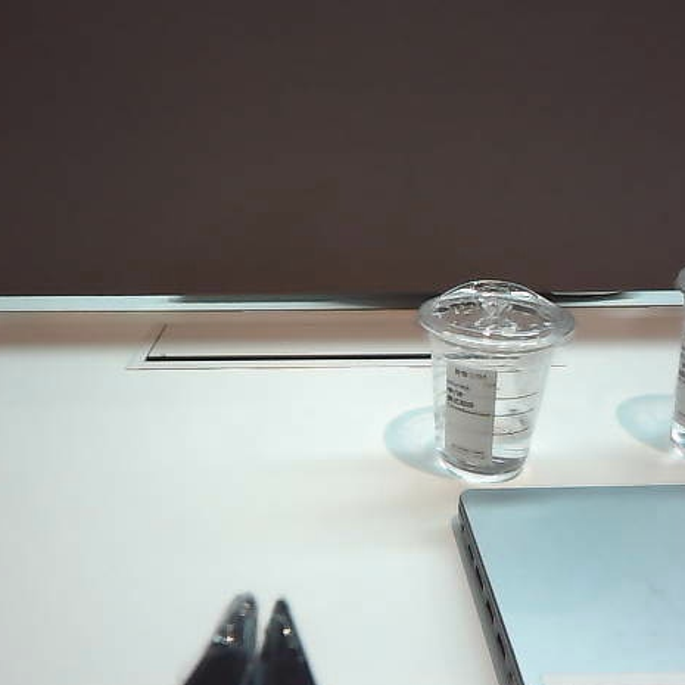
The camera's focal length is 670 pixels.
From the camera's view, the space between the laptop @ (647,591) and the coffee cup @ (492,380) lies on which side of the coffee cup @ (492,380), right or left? Right
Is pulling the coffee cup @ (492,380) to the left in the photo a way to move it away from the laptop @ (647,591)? Yes
